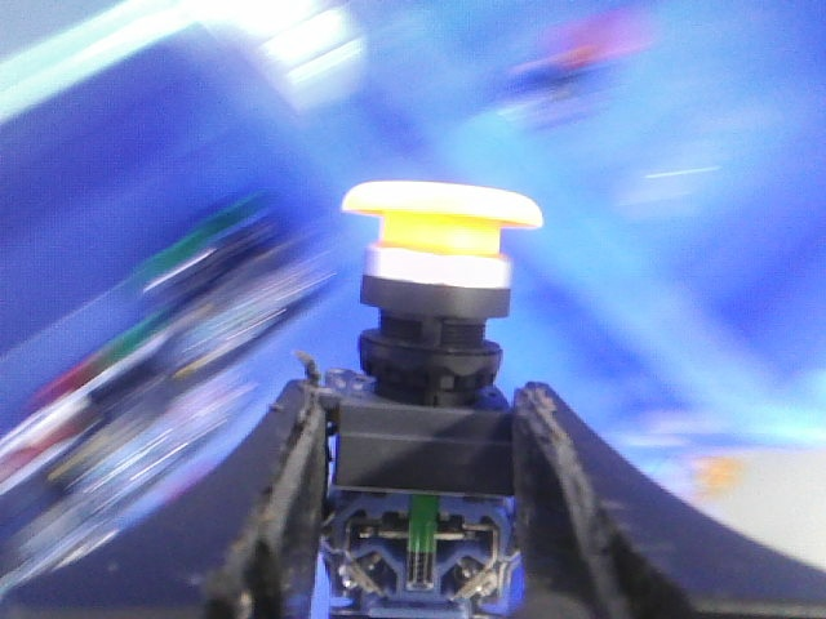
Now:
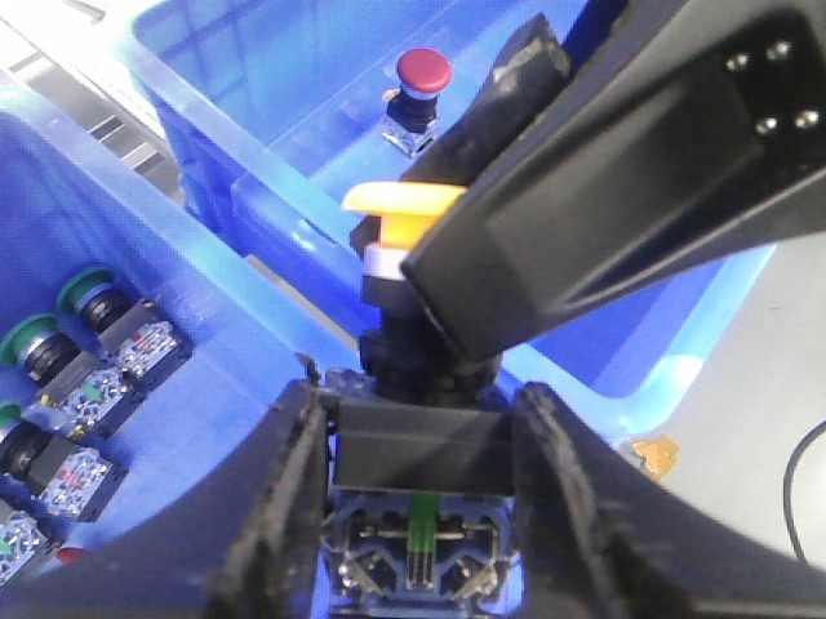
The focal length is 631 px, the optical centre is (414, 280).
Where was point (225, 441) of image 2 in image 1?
hidden
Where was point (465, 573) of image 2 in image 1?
moved
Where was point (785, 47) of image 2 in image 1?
out of view
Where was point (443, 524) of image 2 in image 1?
moved
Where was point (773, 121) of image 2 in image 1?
out of view
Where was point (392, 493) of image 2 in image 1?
moved
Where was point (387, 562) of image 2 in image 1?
moved
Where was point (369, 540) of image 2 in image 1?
moved
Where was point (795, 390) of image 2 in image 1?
out of view
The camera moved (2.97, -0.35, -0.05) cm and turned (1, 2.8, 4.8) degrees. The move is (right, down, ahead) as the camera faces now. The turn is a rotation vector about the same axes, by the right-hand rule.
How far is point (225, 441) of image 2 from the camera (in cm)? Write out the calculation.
Same point in image 1: hidden, so can't triangulate
Depth ≈ 38.2 cm
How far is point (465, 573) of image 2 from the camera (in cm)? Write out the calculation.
Same point in image 1: it moved, so can't triangulate
Depth ≈ 10.4 cm
